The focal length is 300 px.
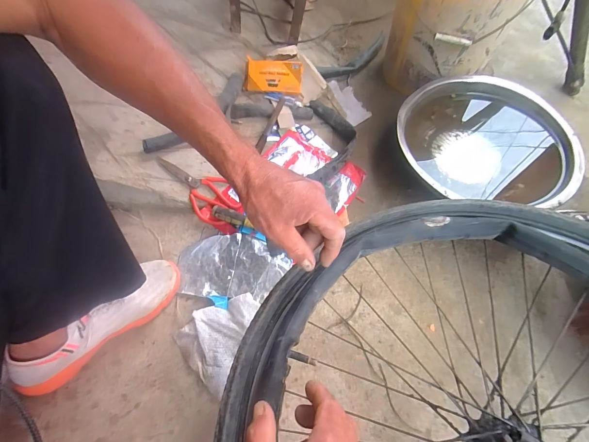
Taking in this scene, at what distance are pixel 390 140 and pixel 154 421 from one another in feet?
2.48

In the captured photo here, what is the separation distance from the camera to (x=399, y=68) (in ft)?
2.70

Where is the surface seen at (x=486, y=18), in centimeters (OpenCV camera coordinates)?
(42.2, -44.5, 65.9)

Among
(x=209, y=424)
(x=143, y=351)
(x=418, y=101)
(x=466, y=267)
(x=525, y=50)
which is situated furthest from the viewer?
(x=525, y=50)

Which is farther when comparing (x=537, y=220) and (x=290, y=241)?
(x=537, y=220)

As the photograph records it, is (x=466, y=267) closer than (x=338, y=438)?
No

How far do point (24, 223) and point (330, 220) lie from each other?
0.29 metres

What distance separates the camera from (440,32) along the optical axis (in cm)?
69.6

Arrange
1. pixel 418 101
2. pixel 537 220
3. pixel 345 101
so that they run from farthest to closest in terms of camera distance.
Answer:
pixel 345 101, pixel 418 101, pixel 537 220

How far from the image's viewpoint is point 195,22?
893 millimetres

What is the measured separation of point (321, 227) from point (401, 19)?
685 mm

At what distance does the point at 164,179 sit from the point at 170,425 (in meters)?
0.44

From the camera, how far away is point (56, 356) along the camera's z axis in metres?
0.41

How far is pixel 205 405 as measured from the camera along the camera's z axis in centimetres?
47.1

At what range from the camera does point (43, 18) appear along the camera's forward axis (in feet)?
0.83

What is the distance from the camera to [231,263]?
586mm

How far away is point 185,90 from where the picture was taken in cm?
28.6

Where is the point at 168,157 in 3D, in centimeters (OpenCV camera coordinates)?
(-27.5, -13.9, 65.4)

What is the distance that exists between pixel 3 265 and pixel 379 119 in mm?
786

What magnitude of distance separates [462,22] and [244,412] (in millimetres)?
850

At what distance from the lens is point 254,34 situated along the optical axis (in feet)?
2.99

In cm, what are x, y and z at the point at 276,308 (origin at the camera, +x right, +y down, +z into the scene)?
(-2.3, 10.9, 37.7)
